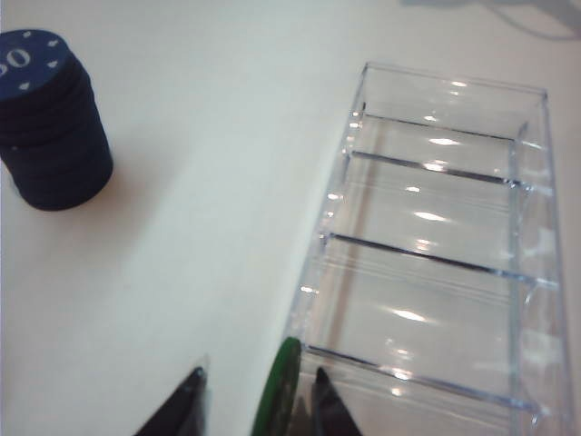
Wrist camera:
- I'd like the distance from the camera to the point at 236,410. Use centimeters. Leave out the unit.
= 12.7
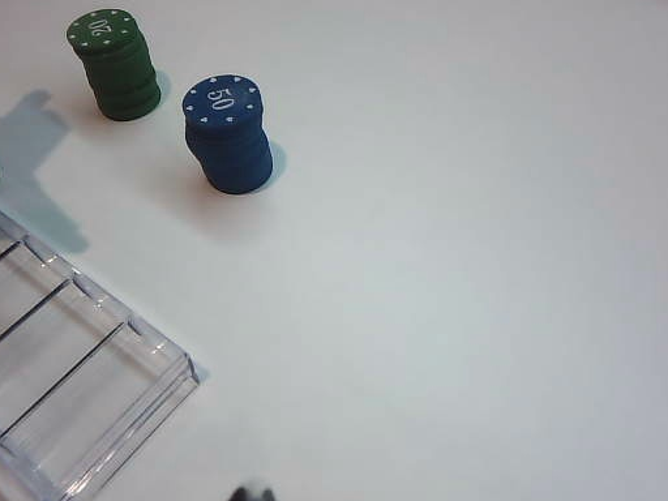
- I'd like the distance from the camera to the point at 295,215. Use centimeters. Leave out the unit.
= 31.2
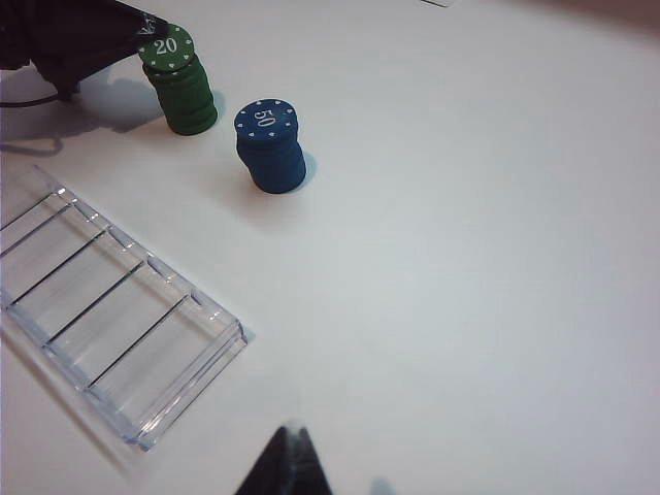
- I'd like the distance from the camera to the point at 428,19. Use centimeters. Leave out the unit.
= 43.0
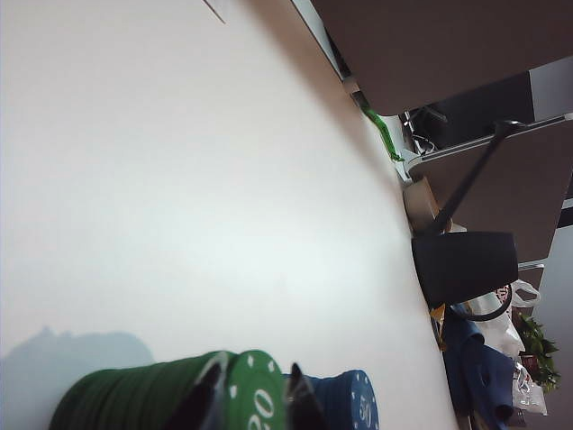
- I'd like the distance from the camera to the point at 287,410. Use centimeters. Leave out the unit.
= 13.1
